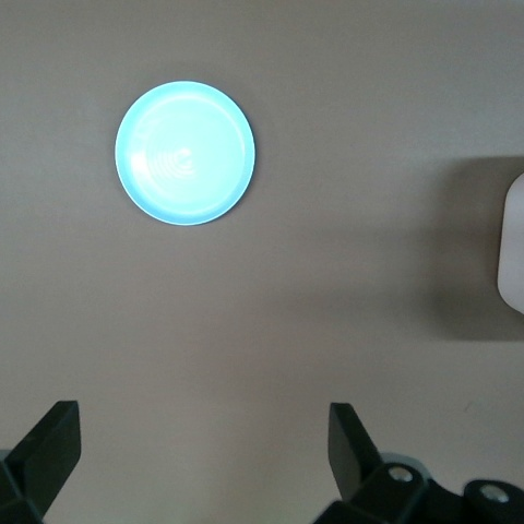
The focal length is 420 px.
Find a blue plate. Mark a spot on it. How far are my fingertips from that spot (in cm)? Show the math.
Where the fingertips would meet: pixel (203, 426), depth ≈ 16.4 cm
Blue plate: pixel (185, 142), depth ≈ 56.5 cm
Ahead = object depth − fingertip depth = 56.5 − 16.4 = 40.1 cm
Right of the fingertips ≈ -5.0 cm
Down from the fingertips ≈ -22.8 cm
Total distance = √(ahead² + right² + down²) = √(40.1² + (-5.0)² + (-22.8)²) = 46.4 cm
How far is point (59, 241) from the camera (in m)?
0.602
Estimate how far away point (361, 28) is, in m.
0.540
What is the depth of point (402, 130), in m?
0.559
